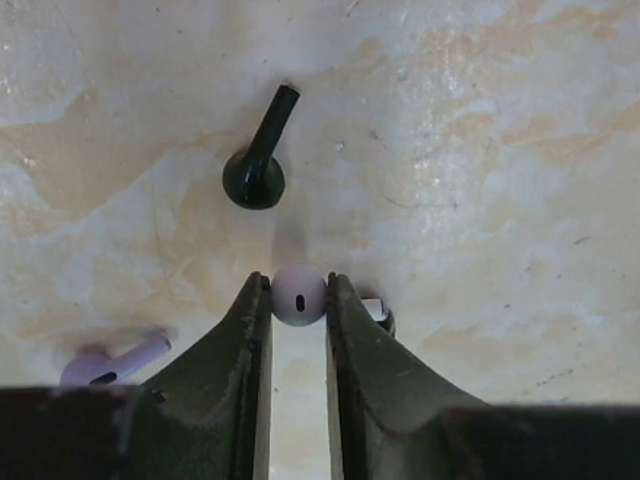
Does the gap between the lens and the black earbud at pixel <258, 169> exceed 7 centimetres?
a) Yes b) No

a)

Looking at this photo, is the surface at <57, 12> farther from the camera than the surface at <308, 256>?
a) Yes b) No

b)

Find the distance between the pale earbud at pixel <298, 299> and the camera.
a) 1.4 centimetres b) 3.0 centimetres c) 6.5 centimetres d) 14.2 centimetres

d)

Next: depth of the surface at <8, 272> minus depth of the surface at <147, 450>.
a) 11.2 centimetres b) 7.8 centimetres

a)

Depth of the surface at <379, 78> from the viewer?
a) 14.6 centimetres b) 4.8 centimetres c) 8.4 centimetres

a)

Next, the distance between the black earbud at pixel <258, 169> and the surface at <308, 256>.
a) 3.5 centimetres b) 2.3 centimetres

a)

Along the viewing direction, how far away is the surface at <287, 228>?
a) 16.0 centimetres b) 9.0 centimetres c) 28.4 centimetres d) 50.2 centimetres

a)

